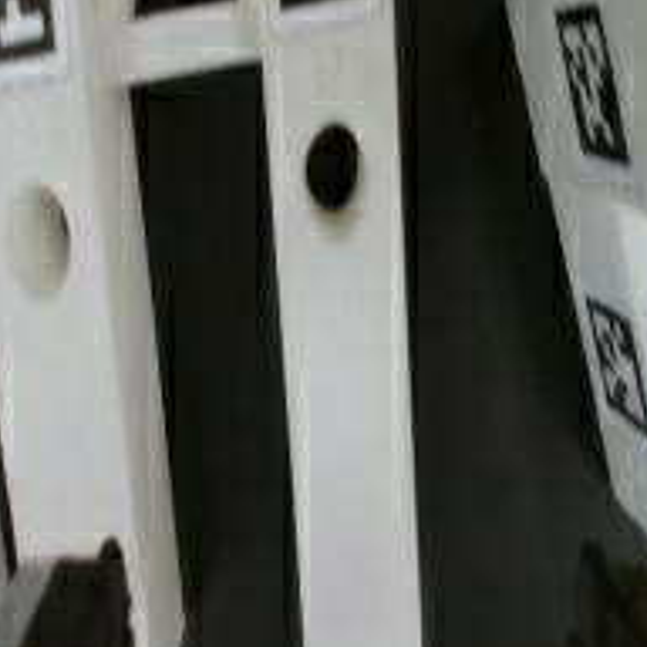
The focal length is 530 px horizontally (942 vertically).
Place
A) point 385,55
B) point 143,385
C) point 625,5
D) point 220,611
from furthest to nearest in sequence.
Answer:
point 220,611
point 143,385
point 385,55
point 625,5

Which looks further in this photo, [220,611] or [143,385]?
[220,611]

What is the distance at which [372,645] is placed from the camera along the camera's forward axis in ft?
0.45

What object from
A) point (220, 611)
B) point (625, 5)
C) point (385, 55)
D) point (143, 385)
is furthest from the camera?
point (220, 611)

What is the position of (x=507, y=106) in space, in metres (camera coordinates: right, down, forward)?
(0.052, -0.034, 0.151)

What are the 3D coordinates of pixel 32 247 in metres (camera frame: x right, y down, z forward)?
(-0.071, -0.010, 0.129)

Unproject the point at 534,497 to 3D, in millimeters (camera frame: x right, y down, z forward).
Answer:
(65, 30, 166)

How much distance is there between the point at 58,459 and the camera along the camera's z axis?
0.428ft

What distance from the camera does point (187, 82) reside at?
0.487 feet

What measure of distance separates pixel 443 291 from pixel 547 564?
0.197 ft

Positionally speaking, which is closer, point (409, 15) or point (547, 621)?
point (409, 15)

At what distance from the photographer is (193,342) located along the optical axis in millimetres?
158

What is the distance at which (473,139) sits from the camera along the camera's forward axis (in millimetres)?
152

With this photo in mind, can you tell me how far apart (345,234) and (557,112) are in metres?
0.06

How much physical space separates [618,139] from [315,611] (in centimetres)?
9.2

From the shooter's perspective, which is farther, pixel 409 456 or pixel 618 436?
pixel 618 436

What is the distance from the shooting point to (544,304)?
0.16 metres

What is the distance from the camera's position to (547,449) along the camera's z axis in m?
0.16

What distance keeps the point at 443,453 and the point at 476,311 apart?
0.03 meters

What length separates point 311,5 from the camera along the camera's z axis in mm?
119

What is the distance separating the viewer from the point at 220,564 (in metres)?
0.17

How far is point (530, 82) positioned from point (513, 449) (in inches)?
2.42
